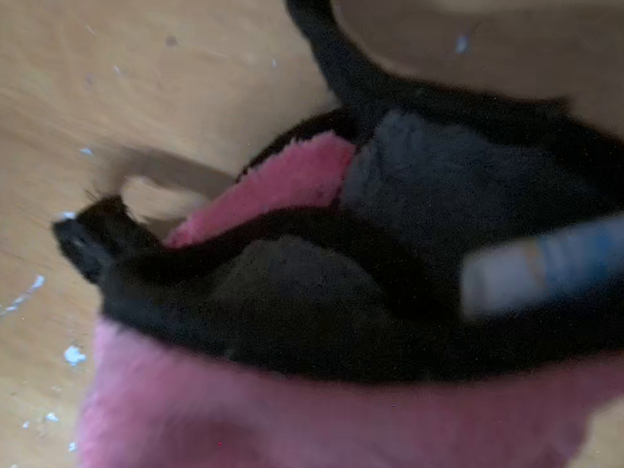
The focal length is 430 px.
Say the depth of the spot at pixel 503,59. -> Around 131 mm
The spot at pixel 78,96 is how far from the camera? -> Around 143 mm
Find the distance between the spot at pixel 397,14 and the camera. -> Around 131 mm
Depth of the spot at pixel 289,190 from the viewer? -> Around 111 mm
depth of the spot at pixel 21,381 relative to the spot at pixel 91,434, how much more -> Around 86 mm
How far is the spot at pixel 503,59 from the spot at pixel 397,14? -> Around 30 mm
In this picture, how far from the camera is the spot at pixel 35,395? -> Around 161 mm
